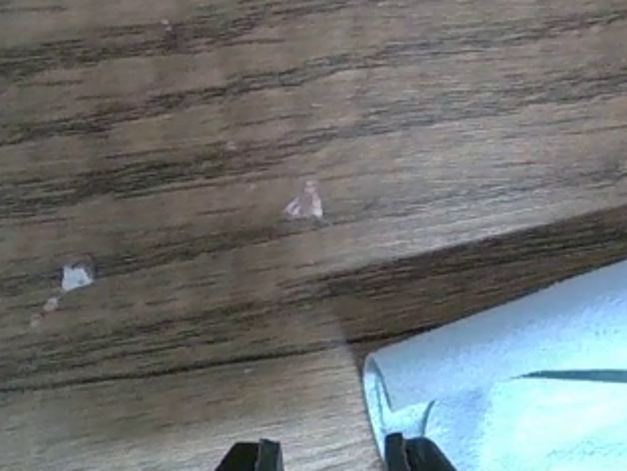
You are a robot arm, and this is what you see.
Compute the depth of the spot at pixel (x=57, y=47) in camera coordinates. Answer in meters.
In this image, the depth of the spot at pixel (x=57, y=47) is roughly 0.102 meters.
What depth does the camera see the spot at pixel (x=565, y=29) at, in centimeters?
From the viewpoint of this photo, the spot at pixel (x=565, y=29) is 11.0 centimeters away.
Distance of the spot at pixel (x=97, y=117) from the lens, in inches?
The estimated depth of the spot at pixel (x=97, y=117) from the camera is 4.1 inches.
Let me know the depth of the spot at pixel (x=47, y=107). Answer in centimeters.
The spot at pixel (x=47, y=107) appears at a camera distance of 10.3 centimeters.
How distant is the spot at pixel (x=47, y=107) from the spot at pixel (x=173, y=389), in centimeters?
Going straight from the spot at pixel (x=173, y=389) to the spot at pixel (x=47, y=107) covers 4.4 centimeters.
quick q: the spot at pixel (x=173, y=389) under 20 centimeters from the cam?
Yes.
